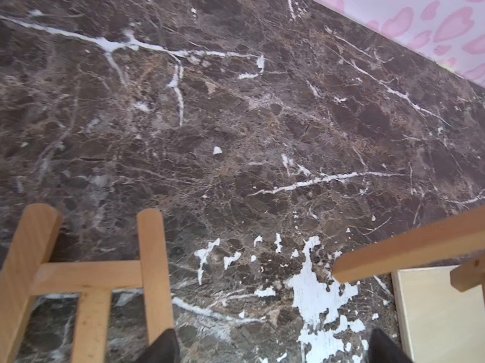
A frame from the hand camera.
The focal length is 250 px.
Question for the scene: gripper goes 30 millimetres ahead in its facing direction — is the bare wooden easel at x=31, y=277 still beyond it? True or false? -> True
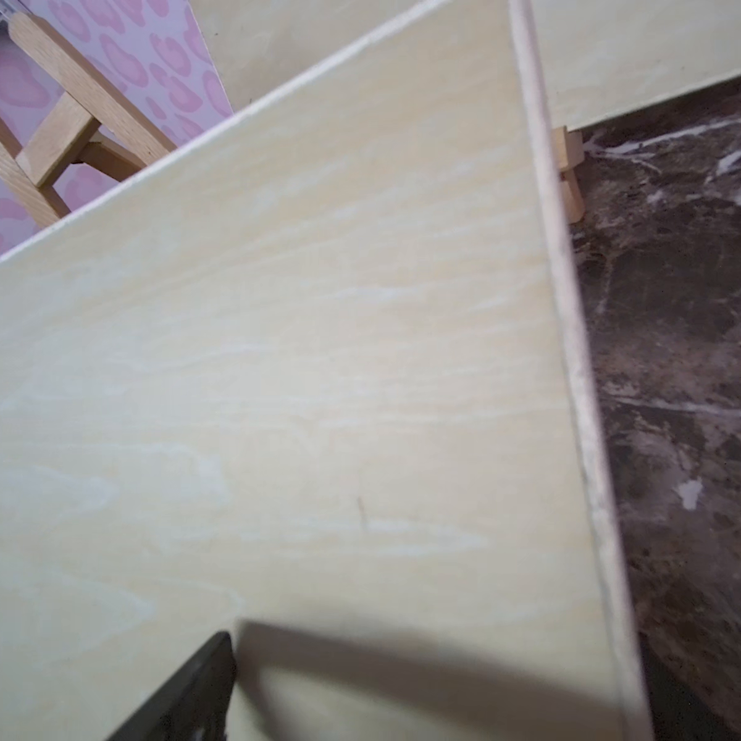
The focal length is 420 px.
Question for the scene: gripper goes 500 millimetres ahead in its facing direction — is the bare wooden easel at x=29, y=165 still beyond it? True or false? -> False
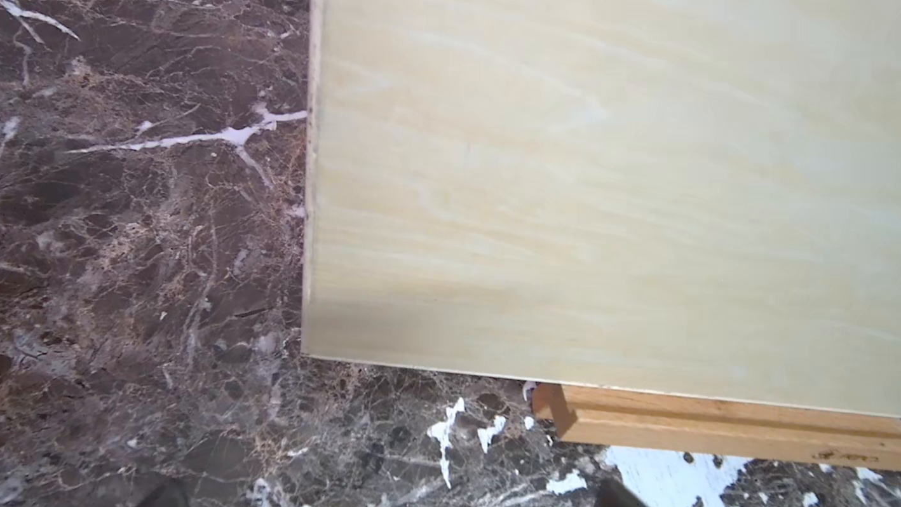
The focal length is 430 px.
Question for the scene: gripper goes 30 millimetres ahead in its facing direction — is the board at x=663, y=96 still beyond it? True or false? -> True
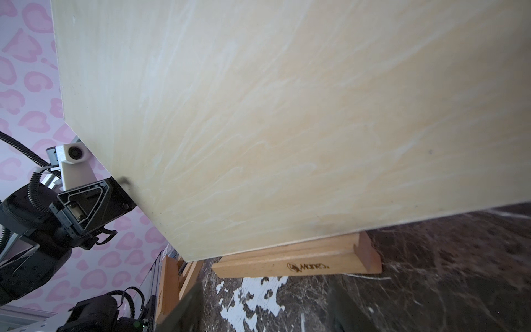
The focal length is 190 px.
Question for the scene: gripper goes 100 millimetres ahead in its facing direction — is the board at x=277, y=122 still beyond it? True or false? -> False
